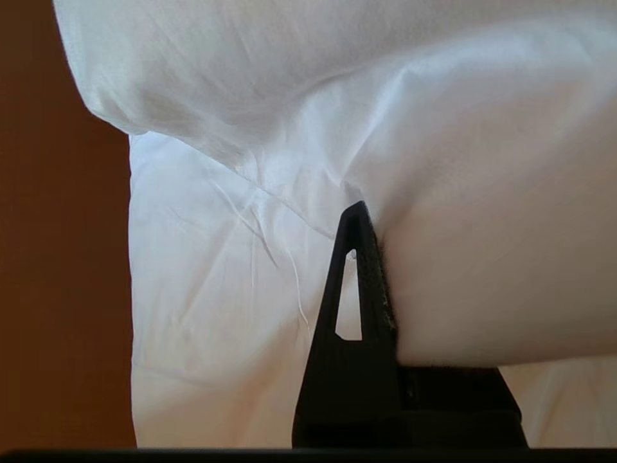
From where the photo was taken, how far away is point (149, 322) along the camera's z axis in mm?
428

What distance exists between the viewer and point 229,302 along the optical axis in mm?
324

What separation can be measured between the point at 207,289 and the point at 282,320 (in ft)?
0.309

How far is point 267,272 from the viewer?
0.292 m

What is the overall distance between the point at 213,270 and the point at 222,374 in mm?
81

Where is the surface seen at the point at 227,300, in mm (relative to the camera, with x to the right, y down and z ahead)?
(-61, 53, 326)

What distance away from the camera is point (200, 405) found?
342 mm

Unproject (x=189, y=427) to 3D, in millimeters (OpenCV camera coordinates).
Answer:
(-99, 165, 358)

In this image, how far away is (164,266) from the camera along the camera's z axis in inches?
16.08

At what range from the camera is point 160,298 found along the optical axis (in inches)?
16.15

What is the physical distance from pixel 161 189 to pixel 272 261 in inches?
7.58

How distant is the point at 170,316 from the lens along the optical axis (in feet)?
1.292

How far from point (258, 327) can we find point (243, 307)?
22 mm

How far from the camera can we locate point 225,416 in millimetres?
317

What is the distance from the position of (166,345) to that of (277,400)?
0.532 feet

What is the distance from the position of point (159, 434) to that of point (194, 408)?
79mm

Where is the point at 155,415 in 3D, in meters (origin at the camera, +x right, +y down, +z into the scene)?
(-0.142, 0.173, 0.402)

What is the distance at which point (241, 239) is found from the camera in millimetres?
314
